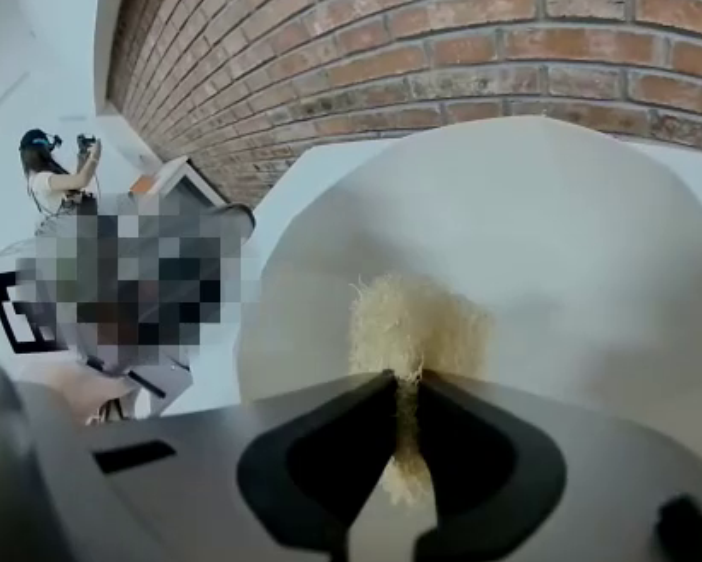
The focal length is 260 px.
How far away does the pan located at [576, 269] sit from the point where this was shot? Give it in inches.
6.8
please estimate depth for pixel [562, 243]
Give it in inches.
7.0
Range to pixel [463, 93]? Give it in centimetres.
35.2
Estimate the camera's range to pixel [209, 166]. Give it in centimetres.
134.5
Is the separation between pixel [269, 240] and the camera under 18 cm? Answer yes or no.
No
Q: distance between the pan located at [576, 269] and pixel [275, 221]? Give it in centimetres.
44.6
